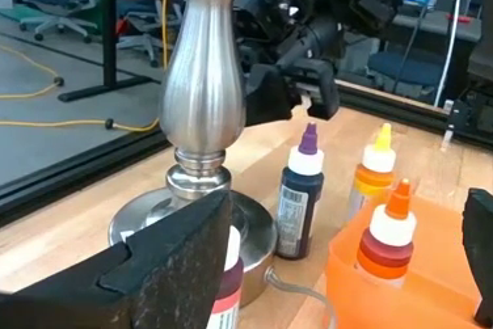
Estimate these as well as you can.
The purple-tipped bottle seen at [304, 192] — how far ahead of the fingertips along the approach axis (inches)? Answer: 8.2 in
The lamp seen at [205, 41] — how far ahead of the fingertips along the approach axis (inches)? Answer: 7.1 in
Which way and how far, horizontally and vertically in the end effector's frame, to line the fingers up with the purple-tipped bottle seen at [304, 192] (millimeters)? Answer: 15 mm to the left, 103 mm down
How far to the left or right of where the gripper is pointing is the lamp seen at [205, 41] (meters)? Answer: 0.078 m to the left
